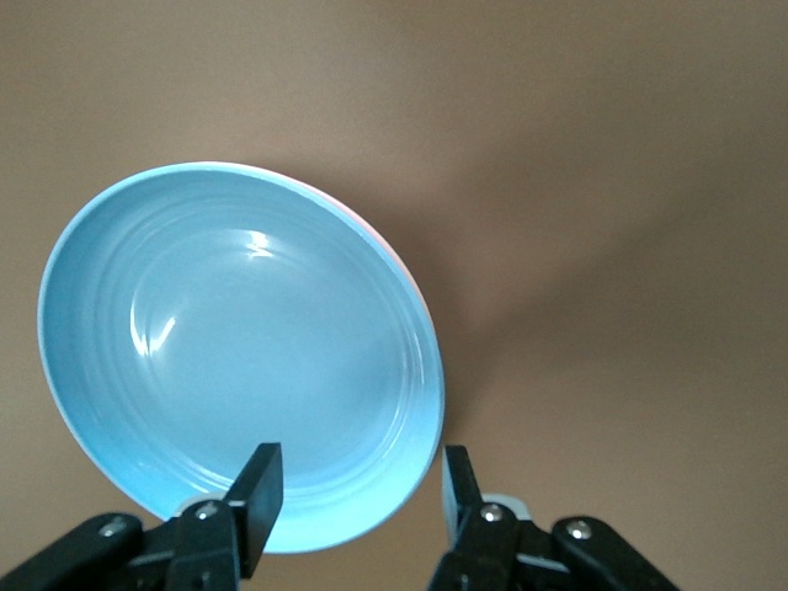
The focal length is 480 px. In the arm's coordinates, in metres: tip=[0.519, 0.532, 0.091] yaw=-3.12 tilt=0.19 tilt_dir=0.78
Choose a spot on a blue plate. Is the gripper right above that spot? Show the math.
Blue plate: at (225, 313)
Where the gripper would land: (395, 377)
Gap right in the picture ≈ -0.090 m
Gap up in the picture ≈ 0.030 m
Picture right, in the arm's axes = (cos(yaw), sin(yaw)) = (cos(-3.12), sin(-3.12)) = (-1.000, -0.022)
Picture up, in the arm's axes = (-sin(yaw), cos(yaw)) = (0.022, -1.000)
Move = gap right · picture right + gap up · picture up = -0.090 · (-1.000, -0.022) + 0.030 · (0.022, -1.000) = (0.091, -0.028) m
Target = tip + move = (0.519, 0.532) + (0.091, -0.028) = (0.610, 0.504) m
Distance to move = √(0.091² + (-0.028)²) = 0.095 m
Lined up (within 0.02 m)? 0.095 ≥ 0.02, so no
